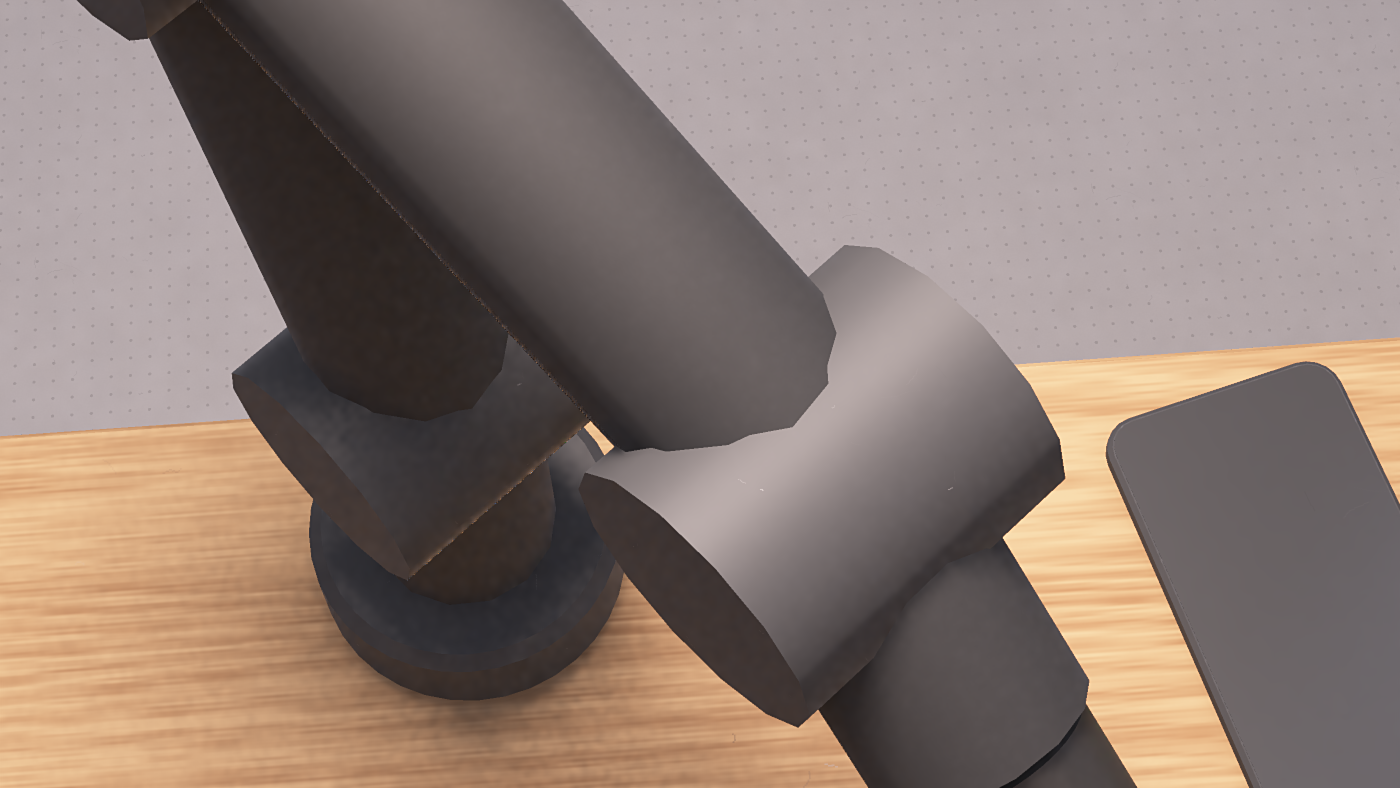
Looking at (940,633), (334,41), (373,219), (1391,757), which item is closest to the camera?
(334,41)

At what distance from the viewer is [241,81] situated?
0.61 meters

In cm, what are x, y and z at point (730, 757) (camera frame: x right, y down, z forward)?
(0.9, 10.9, 86.9)

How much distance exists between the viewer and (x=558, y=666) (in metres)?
0.87

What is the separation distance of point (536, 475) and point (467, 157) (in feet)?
0.81

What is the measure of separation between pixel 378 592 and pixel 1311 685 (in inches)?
10.96

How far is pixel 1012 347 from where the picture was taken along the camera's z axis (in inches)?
68.97

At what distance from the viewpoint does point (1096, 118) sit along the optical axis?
5.953 feet

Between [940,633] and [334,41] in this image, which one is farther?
[940,633]

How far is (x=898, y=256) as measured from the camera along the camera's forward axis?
1.78 m

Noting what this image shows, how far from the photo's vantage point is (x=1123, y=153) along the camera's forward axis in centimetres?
180.4

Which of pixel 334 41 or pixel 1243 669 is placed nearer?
pixel 334 41

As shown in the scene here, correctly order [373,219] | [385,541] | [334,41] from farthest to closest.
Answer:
[385,541] > [373,219] > [334,41]

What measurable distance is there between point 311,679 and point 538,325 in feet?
1.04

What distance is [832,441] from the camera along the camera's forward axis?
0.59 metres

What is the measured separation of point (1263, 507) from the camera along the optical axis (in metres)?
0.89

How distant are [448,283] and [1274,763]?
0.31 metres

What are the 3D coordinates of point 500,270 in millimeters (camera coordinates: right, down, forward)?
(-40, -25, 585)

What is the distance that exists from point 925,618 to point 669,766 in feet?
0.90

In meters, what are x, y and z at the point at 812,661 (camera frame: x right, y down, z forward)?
(0.023, 0.055, 0.593)

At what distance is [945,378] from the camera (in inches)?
23.61

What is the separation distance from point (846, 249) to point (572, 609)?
9.90 inches

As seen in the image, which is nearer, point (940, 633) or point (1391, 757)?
point (940, 633)
